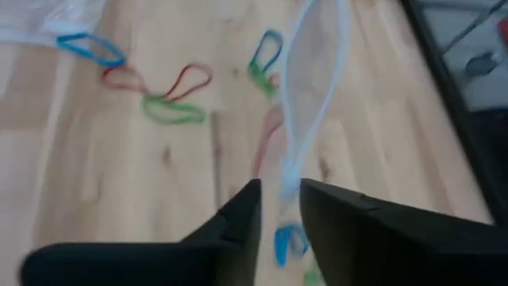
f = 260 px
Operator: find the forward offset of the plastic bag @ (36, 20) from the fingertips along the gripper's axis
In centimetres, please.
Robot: 26.0 cm ahead.
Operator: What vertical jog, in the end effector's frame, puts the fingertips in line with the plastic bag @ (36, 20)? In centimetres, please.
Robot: Go 9.0 cm up.
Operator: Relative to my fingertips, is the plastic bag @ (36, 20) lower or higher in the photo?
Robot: The plastic bag @ (36, 20) is higher in the photo.
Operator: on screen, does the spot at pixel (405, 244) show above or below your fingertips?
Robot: The spot at pixel (405, 244) appears below the fingertips in the frame.
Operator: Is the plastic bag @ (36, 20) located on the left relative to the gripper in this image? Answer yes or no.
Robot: yes
